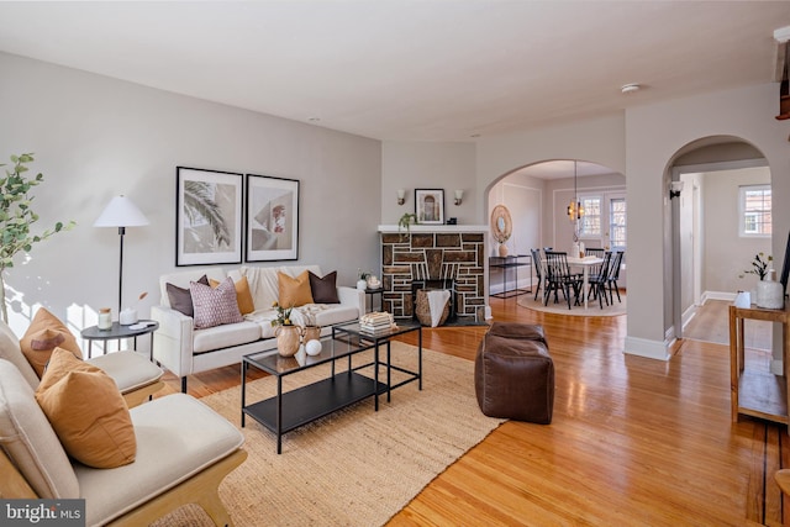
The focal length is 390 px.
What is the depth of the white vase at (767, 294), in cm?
258.6
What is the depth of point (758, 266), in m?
2.77
